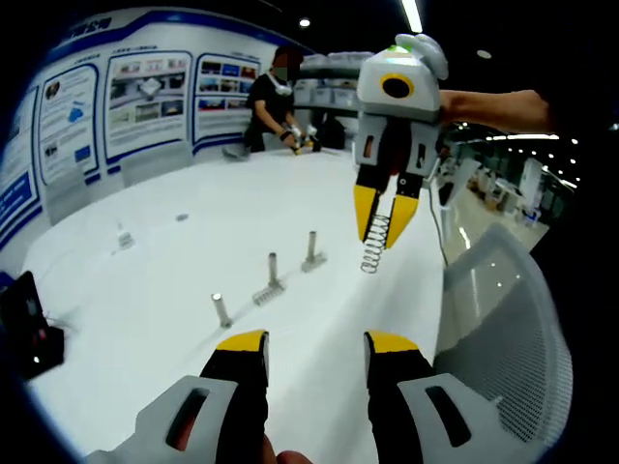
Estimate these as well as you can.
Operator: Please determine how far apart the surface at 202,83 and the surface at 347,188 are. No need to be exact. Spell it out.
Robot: two hundred twelve centimetres
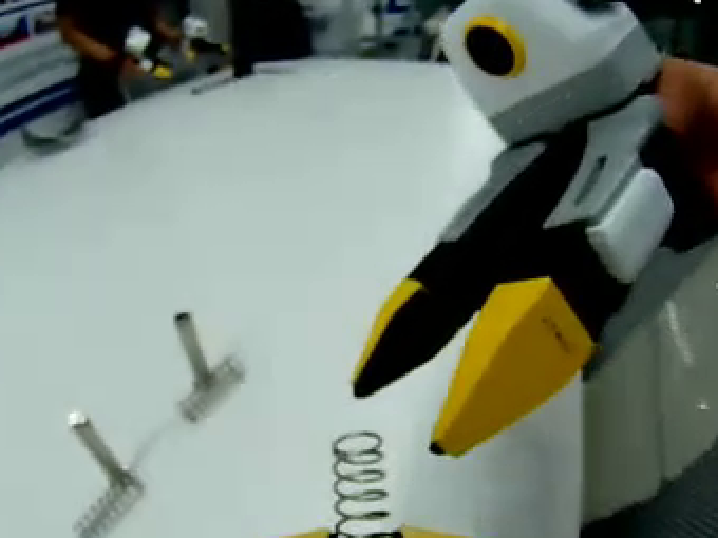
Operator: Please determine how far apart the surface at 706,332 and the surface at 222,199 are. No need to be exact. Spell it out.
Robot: fifty-one centimetres
